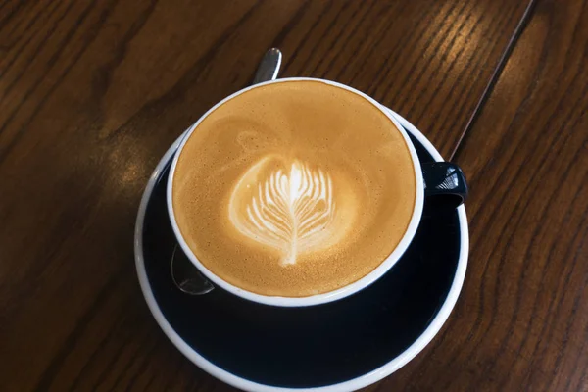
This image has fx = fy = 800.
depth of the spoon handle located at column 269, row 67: 375 millimetres.
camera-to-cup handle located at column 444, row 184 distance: 310 millimetres.
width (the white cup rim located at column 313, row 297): 93 millimetres.
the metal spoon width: 24 millimetres.
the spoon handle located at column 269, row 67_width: 9 millimetres.
